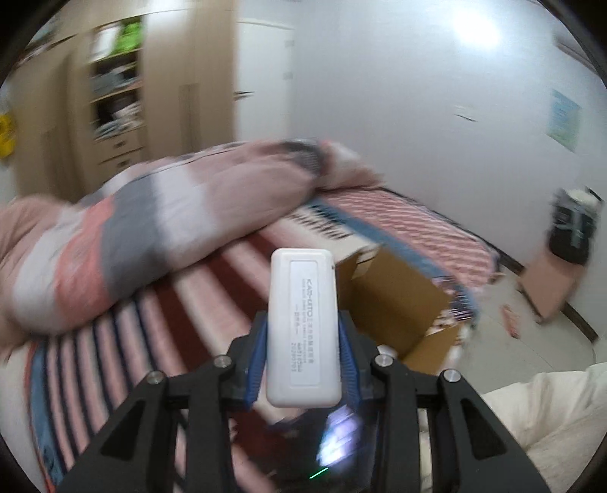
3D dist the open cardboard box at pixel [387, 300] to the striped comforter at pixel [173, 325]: 41.8 centimetres
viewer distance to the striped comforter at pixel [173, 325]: 41.8 centimetres
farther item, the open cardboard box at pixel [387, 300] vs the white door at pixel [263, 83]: the white door
